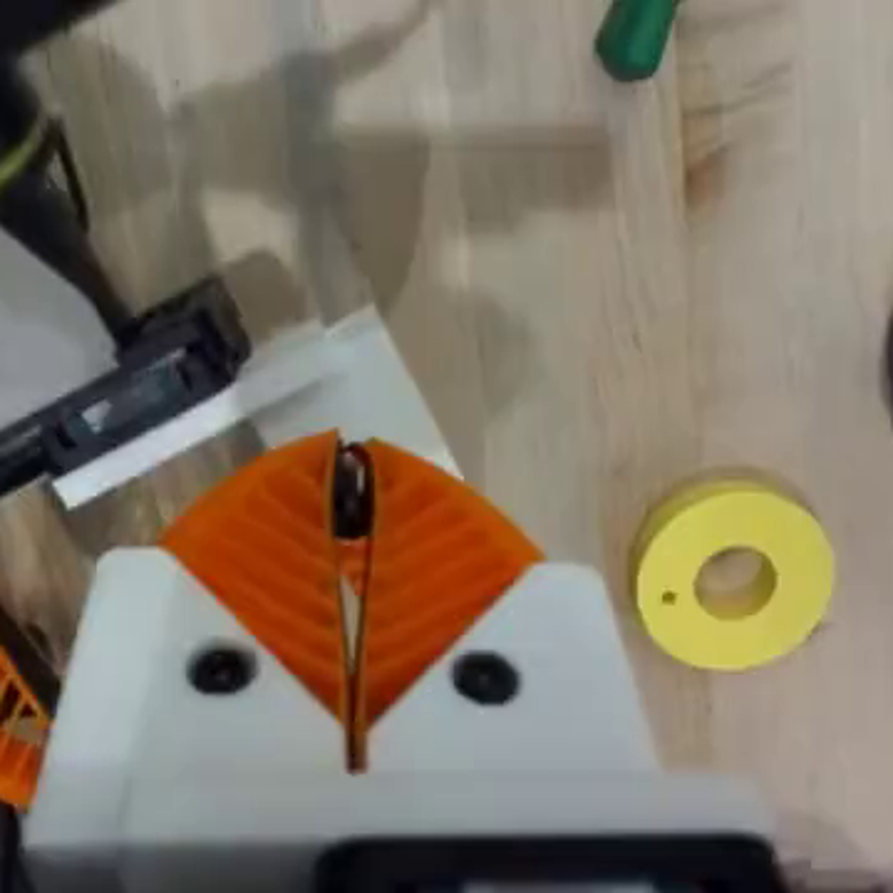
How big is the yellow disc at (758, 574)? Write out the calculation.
Actual size ≈ 8.8 cm
Endpoints: (636, 574), (832, 574)
Size in the image = 832 - 636 = 196 px
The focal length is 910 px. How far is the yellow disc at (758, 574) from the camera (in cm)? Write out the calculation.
Distance from the camera = focal length * actual size / size in the image = 910 * 8.8 / 196 = 40.9 cm
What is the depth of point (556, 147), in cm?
37.3
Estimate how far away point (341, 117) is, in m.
0.37
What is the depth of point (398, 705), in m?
0.13
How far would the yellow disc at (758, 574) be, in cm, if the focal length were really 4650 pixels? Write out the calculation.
Distance from the camera = focal length * actual size / size in the image = 4650 * 8.8 / 196 = 208.8 cm
